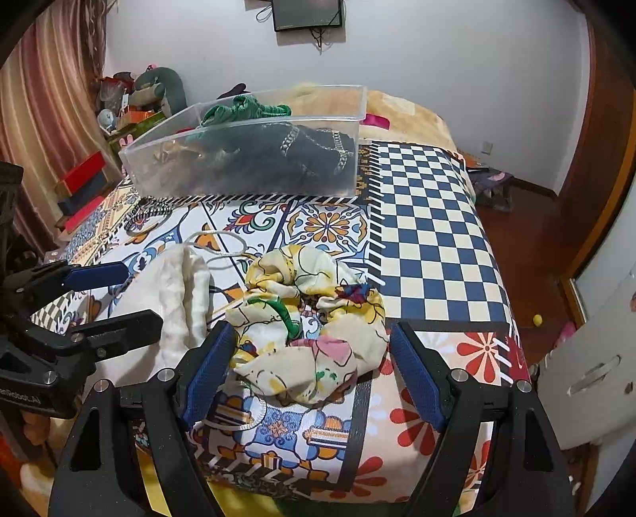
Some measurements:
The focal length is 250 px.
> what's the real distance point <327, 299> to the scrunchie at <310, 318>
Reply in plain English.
That's roughly 18 millimetres.
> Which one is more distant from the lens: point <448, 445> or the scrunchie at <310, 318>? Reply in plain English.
Probably the scrunchie at <310, 318>.
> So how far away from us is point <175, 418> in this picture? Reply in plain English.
Close to 53 millimetres.
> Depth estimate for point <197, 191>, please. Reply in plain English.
227 millimetres or so.
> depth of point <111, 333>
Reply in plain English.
Estimated at 81 millimetres.
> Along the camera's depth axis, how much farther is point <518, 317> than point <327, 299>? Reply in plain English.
Looks like 629 millimetres.
